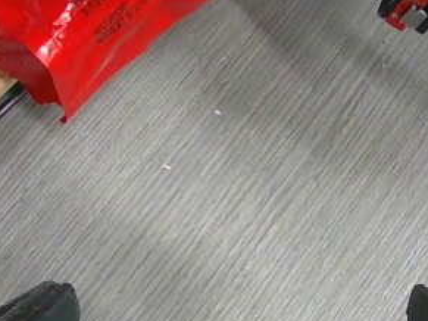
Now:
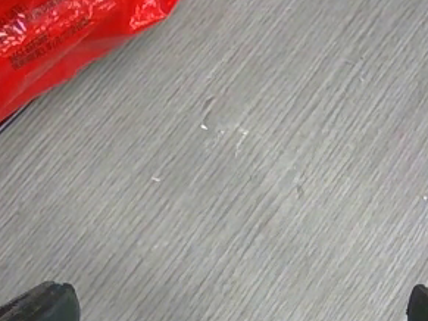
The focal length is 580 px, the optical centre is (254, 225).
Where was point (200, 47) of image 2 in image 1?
[216, 27]
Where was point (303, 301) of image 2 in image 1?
[316, 296]
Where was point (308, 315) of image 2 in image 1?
[320, 311]
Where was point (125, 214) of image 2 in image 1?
[134, 202]
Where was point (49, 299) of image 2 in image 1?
on the gripper
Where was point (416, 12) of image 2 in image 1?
out of view
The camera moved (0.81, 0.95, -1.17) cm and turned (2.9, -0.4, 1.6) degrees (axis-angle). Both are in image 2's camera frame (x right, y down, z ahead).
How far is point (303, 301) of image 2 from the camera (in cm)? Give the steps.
Match in image 1: (316, 296)
Lens distortion: small
With the camera's turn undone = (316, 296) rotated by (-2.9, 0.4, -1.6) degrees = (323, 324)
Shift in y = 324 − 301 = 23 px
Pixels from centre = 324 − 225 = 99 px
Depth = (focal length × move down − pixels from centre × move ahead) ÷ shift = (580 × 0.95 − 99 × (-1.17)) ÷ 23 = (551 − (-115.83)) ÷ 23 = 666.83 ÷ 23 = 29.0 cm
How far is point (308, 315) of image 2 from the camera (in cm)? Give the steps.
Match in image 1: (320, 311)
Lens distortion: small
With the camera's turn undone = (320, 311) rotated by (-2.9, 0.4, -1.6) degrees = (328, 339)
Shift in y = 339 − 315 = 24 px
Pixels from centre = 339 − 225 = 114 px
Depth = (focal length × move down − pixels from centre × move ahead) ÷ shift = (580 × 0.95 − 114 × (-1.17)) ÷ 24 = (551 − (-133.38)) ÷ 24 = 684.38 ÷ 24 = 28.5 cm
